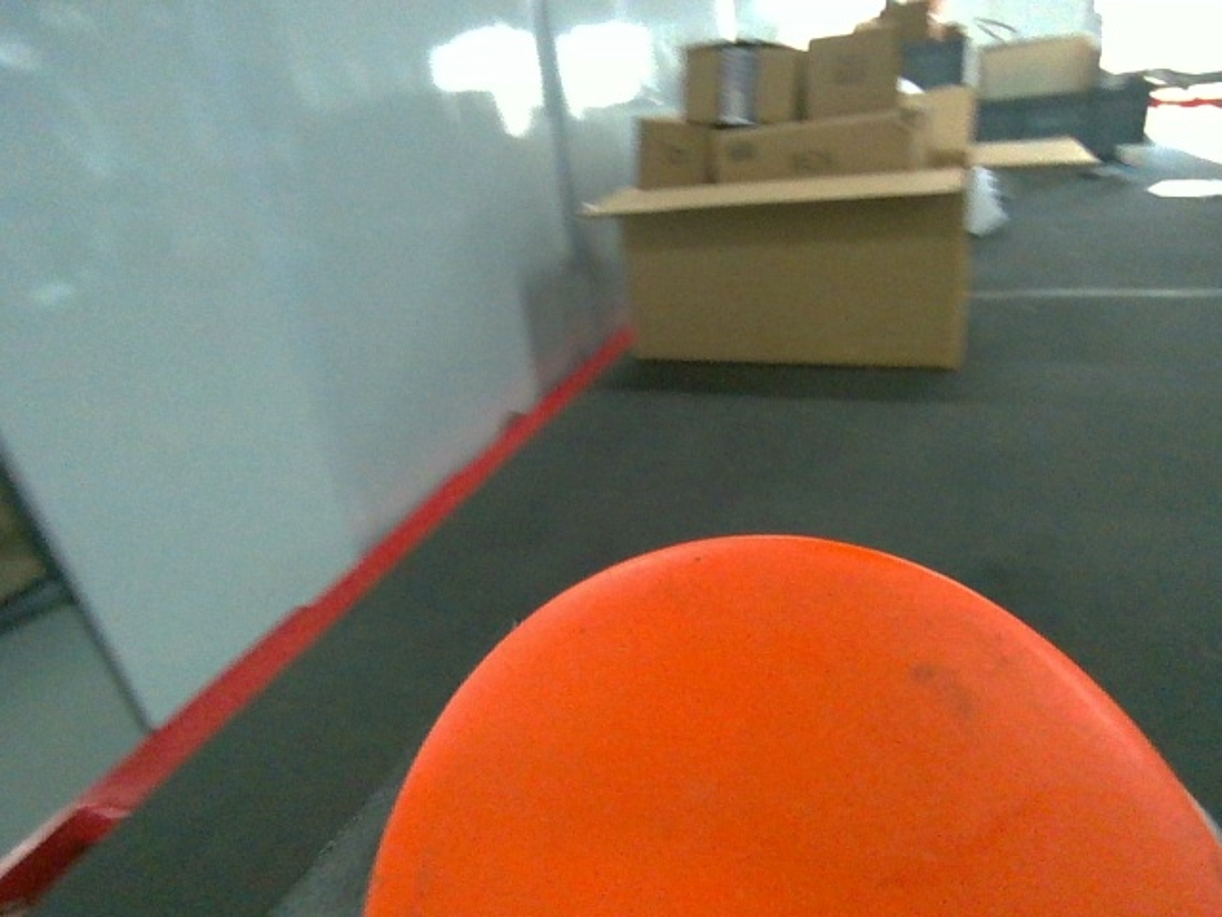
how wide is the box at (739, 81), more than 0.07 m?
yes
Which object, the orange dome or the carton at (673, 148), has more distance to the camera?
carton
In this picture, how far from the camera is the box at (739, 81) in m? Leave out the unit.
1.005
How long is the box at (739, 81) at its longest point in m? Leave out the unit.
0.149
